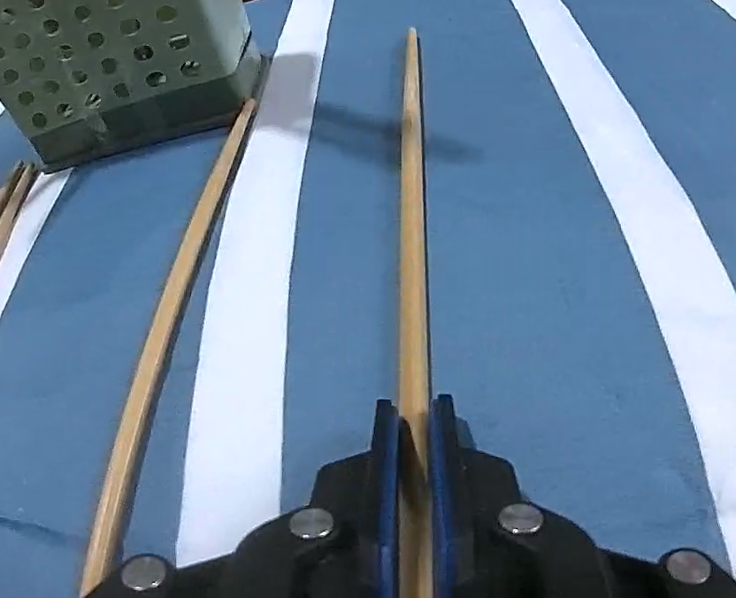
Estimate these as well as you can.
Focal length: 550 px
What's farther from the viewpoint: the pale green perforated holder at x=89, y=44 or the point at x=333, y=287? pale green perforated holder at x=89, y=44
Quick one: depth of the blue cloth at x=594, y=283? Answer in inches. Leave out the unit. 5.7
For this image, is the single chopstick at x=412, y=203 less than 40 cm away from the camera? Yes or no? Yes
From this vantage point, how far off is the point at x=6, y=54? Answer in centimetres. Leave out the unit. 19.1
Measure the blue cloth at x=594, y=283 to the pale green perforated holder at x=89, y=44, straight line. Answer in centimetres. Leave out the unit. 21.9
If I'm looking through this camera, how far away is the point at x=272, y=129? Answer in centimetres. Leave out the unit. 22.2
